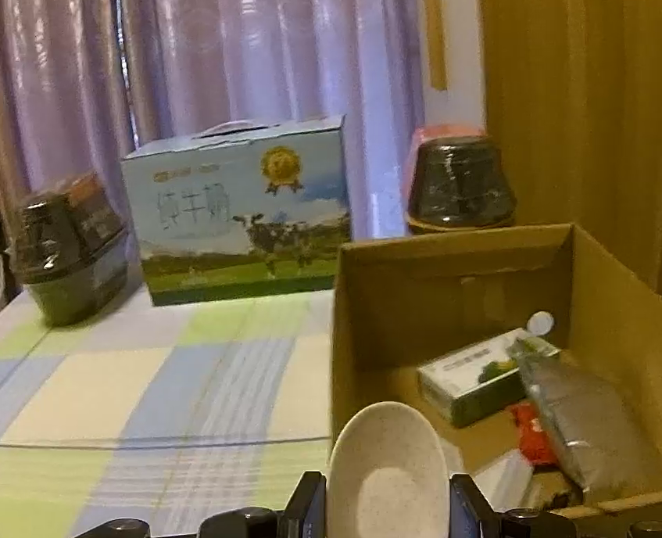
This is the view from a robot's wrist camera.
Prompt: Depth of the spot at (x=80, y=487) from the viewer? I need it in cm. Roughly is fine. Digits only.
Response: 44

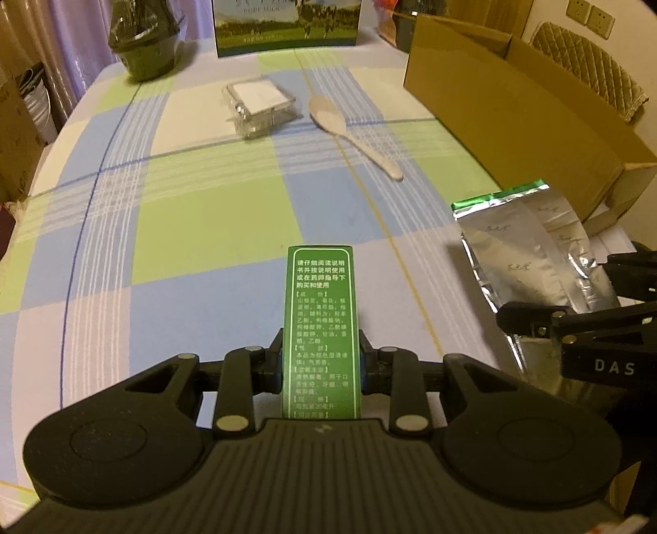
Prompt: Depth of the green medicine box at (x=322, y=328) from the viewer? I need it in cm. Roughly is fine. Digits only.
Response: 12

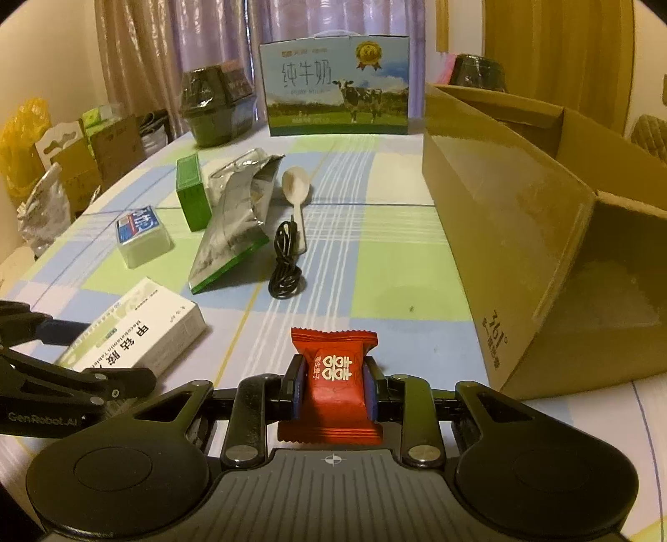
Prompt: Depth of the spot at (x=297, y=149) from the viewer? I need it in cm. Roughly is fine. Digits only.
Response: 50

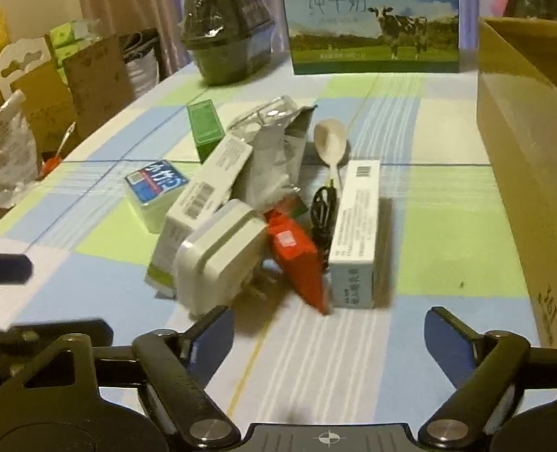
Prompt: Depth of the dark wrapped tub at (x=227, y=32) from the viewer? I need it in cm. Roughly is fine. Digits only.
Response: 60

